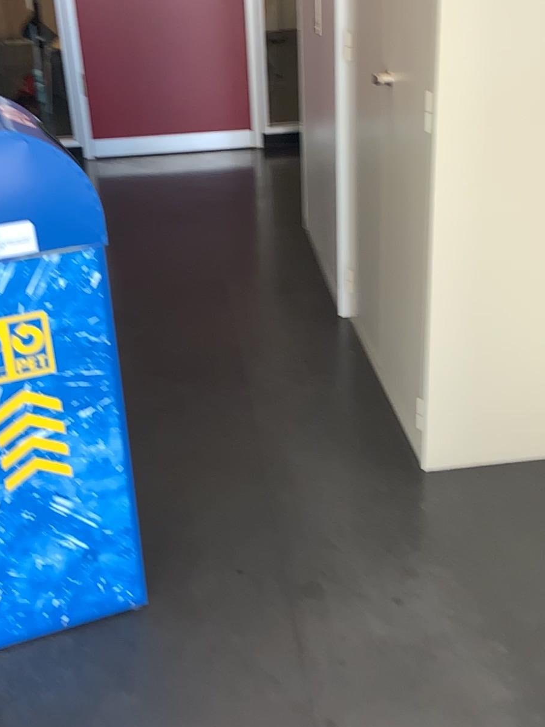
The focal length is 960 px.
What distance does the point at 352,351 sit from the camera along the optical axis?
3.23 meters

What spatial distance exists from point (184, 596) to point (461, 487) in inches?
31.2

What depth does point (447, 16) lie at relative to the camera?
2.06m

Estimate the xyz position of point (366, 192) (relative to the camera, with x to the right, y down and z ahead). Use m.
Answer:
(0.29, -0.53, 2.98)

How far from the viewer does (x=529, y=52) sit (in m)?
2.11

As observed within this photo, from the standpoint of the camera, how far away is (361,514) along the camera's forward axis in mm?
2445

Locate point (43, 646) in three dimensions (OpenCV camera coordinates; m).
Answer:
(-0.48, 0.60, 2.07)

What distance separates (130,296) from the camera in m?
3.72

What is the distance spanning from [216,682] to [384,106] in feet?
5.11

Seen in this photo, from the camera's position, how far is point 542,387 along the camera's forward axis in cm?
252

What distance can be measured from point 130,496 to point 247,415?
0.65m

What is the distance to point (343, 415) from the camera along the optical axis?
2869 mm

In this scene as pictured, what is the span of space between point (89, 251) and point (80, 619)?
84 cm

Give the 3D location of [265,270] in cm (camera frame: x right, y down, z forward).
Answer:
(-3, -38, 391)

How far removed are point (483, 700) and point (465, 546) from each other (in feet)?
1.56

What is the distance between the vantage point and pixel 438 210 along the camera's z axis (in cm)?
226

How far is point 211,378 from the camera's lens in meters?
3.09
